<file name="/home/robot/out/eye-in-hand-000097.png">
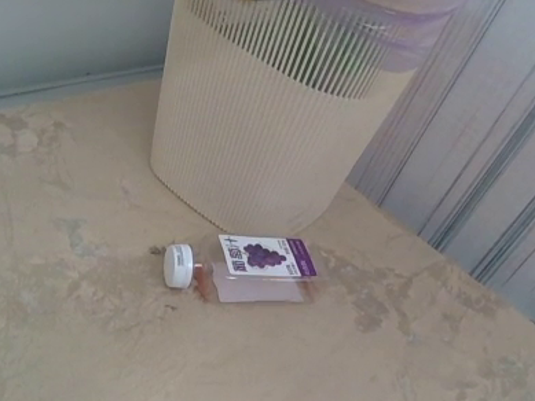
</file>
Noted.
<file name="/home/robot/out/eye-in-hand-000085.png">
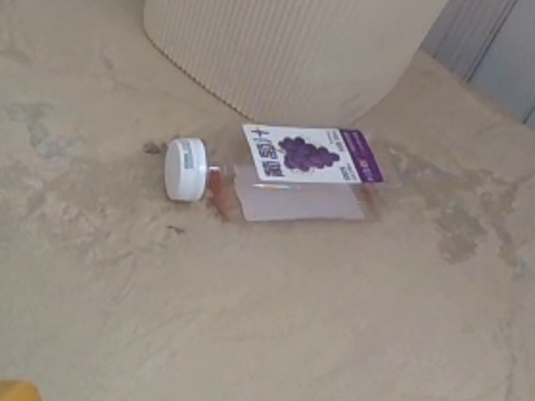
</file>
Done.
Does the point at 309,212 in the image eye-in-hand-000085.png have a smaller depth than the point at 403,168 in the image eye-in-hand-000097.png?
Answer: Yes
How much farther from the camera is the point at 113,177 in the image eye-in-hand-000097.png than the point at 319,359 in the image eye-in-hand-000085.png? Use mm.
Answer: 149
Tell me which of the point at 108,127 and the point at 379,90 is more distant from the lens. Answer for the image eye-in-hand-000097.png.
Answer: point at 108,127
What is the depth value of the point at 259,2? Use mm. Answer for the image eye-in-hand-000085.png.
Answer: 492
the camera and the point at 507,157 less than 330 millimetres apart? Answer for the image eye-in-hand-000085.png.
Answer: No
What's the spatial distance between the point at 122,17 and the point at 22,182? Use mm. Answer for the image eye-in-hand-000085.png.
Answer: 202
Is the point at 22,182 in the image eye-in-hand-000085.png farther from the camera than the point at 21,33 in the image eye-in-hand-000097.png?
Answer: No
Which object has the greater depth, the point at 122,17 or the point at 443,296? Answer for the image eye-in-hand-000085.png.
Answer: point at 122,17
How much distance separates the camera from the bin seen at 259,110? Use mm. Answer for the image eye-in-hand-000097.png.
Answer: 482
